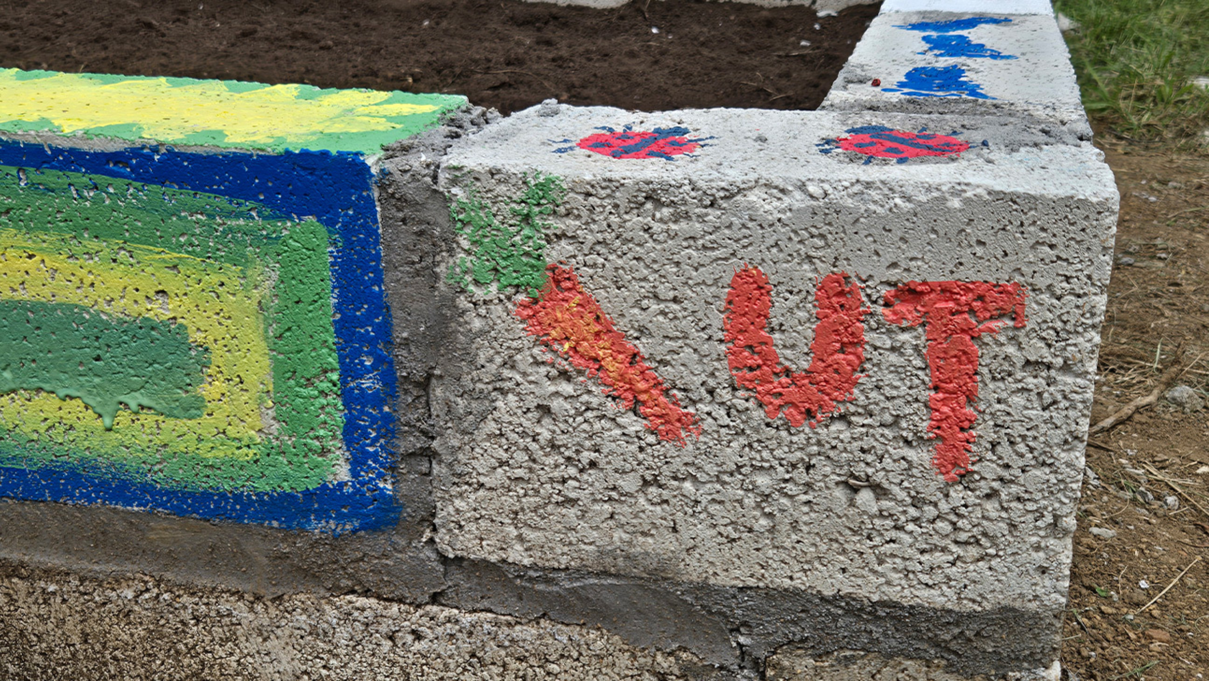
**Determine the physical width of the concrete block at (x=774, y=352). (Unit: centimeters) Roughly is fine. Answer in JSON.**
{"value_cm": 37}

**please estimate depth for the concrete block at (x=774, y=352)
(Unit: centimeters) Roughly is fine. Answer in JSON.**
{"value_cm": 70}

